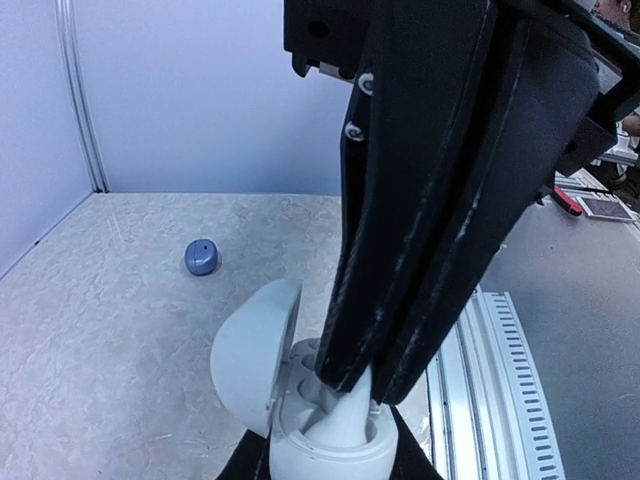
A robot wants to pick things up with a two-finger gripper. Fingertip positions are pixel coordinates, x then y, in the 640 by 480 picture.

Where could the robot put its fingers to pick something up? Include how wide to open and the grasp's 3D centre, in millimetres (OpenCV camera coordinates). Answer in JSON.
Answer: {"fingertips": [[180, 267], [224, 255]], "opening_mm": 68, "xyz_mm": [-171, 30, 491]}

